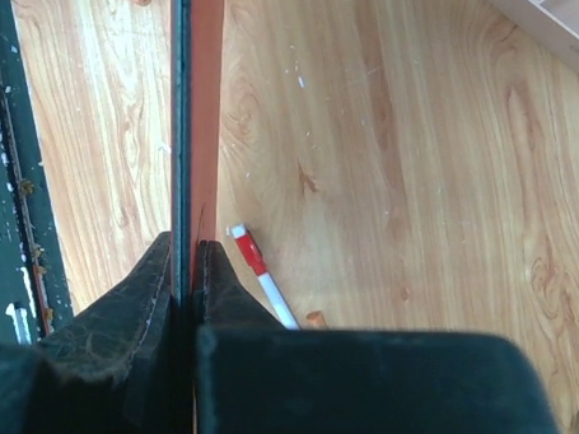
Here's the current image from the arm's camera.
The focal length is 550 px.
1. Estimate how far point (90, 281) lies from point (298, 7) in the physical scene. No need to be exact. Reply in plain English.
About 27 centimeters apart.
2. Tell me how far into the scene point (397, 228) sits, measured from the camera. No need to be exact. Reply in plain English.
Somewhere near 42 centimeters.
3. Depth to point (444, 213), please. No need to be exact. Reply in plain English.
Somewhere near 42 centimeters.
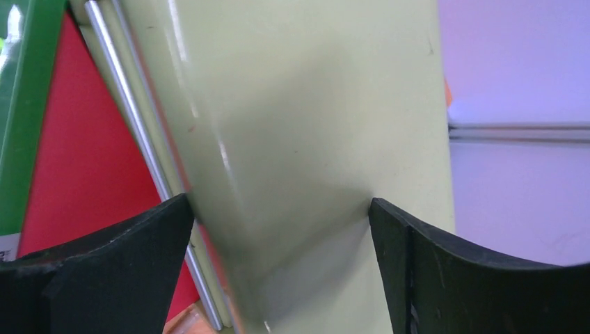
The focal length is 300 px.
4. Estimate how far point (248, 188) lies from point (322, 97) in the physical scene. No need to be exact. Reply in plain English.
About 5 centimeters apart.
5. Tell me how far into the scene point (357, 286) sits, measured from the camera. No need to be exact. Reply in plain English.
Somewhere near 15 centimeters.
6. Depth to point (448, 90), please. No need to be exact. Reply in plain English.
Somewhere near 58 centimeters.
